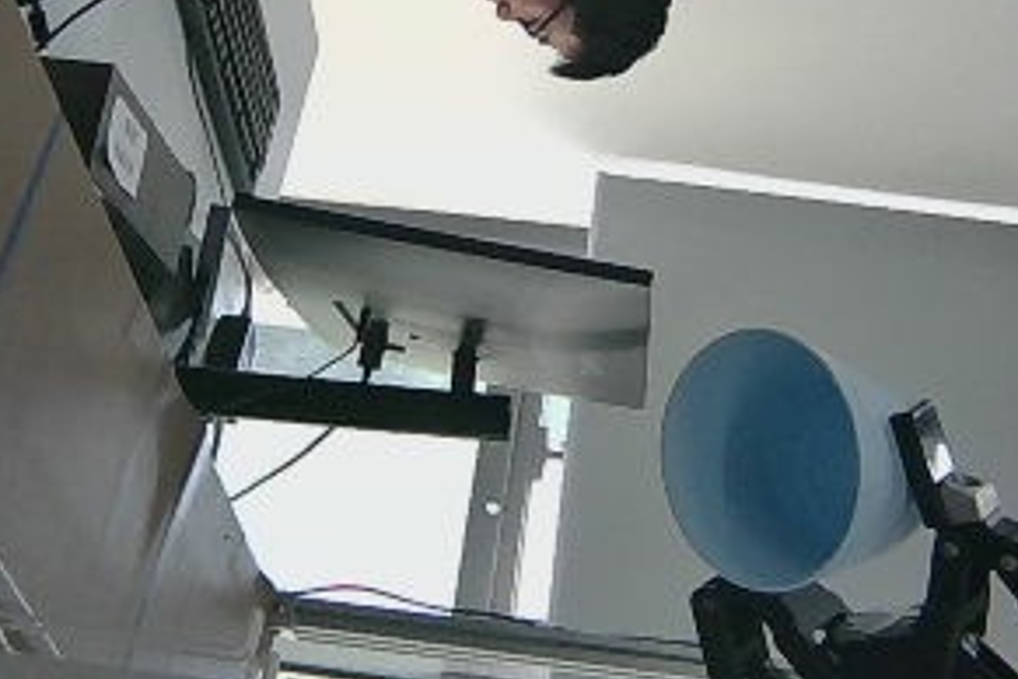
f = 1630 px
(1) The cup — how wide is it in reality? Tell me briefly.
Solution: Close to 85 mm.
